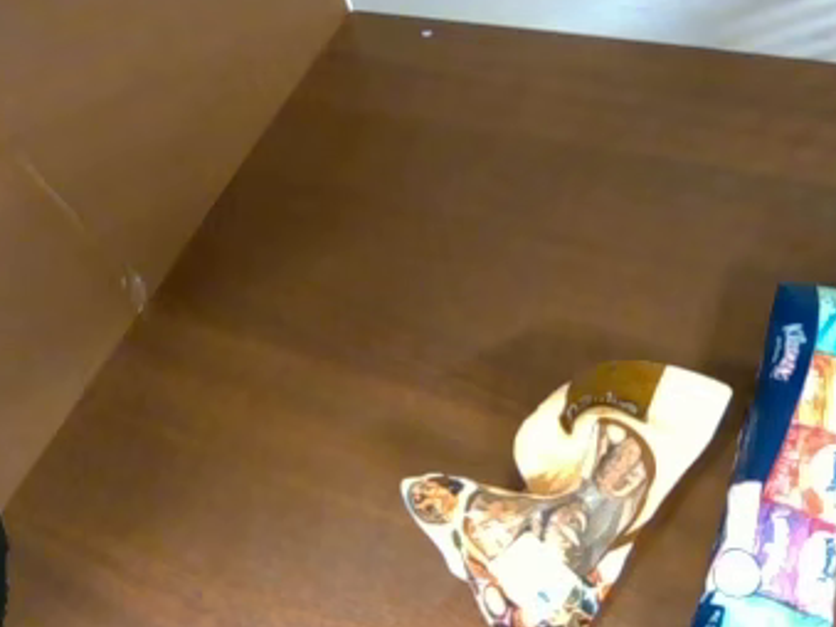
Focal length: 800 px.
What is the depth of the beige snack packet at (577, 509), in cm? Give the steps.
Physical size ≈ 19.8 cm
Edges: (469, 585), (726, 405)
Apparent size = √((726 − 469)² + (585 − 405)²) = 314 px
Distance from the camera = focal length × physical size / apparent size = 800 × 19.8 / 314 = 50.4 cm
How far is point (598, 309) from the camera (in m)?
0.631
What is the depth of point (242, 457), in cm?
60.9
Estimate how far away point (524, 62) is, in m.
0.820
